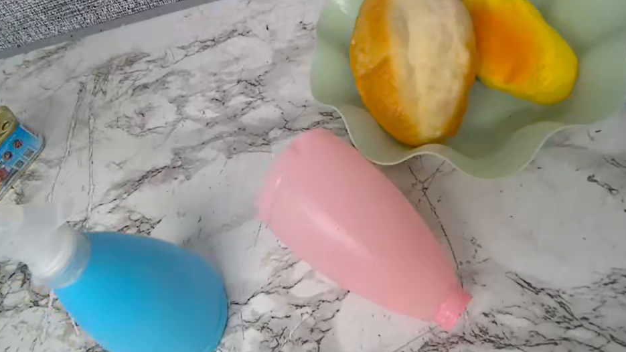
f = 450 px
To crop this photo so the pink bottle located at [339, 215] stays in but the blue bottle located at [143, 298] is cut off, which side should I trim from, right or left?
Left.
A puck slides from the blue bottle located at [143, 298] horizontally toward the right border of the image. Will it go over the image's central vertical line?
Yes.
